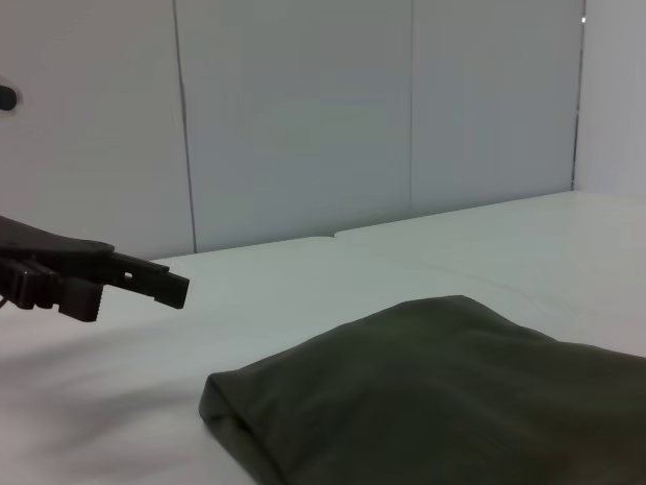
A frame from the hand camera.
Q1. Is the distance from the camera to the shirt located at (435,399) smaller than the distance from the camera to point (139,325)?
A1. Yes.

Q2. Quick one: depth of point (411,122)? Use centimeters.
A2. Close to 105.5 cm.

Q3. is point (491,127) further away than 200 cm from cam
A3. No.

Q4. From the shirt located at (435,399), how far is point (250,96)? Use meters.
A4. About 0.601 m apart.

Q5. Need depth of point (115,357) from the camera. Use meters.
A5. Depth: 0.528 m.

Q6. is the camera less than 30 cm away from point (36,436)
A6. No.

